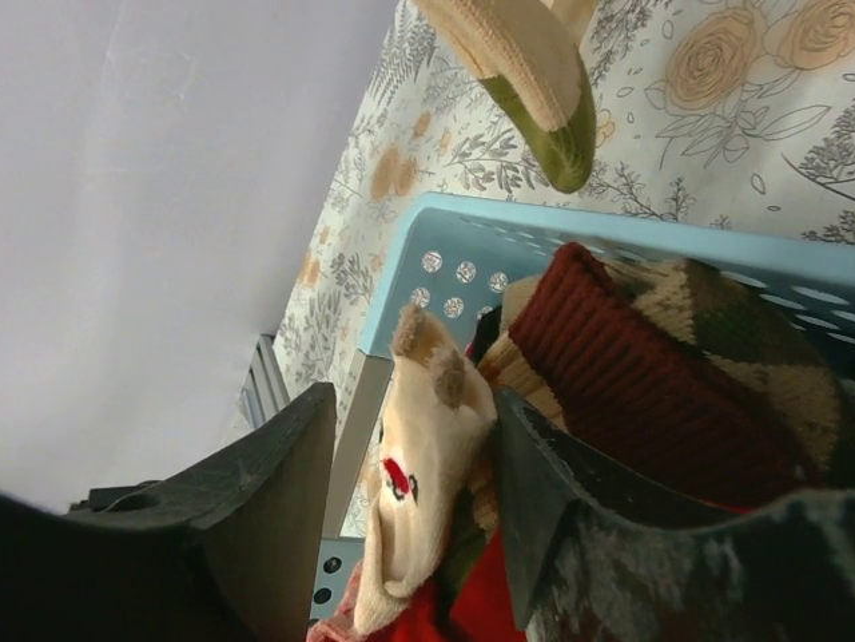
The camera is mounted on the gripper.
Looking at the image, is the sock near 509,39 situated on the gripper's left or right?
right
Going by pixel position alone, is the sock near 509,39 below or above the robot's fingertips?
above
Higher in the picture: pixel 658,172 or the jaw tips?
pixel 658,172
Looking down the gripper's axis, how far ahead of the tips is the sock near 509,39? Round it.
2 inches
